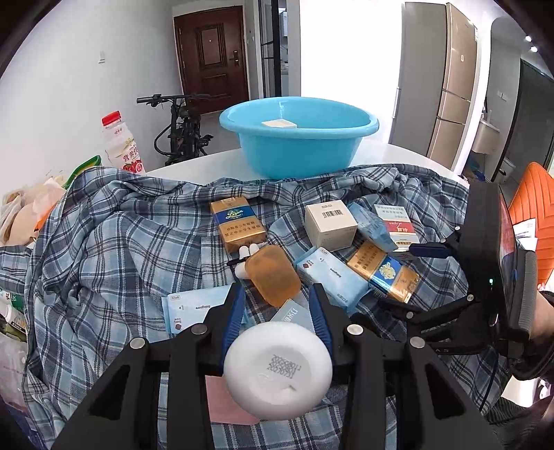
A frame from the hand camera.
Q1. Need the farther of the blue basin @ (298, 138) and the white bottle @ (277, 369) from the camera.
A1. The blue basin

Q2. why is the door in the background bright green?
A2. it's not green, the door at the back is dark brown.

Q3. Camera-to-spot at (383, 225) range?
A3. 0.221 m

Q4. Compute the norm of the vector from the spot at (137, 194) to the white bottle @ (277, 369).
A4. 0.351 m

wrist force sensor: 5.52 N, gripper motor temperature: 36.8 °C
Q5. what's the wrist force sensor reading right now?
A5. the wrist force sensor reads 5.52 N.

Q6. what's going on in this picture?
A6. a gripper is reaching over a table with a rumpled plaid cloth and a bunch of small boxes on it, with a big tub at the back and another black device on the right.

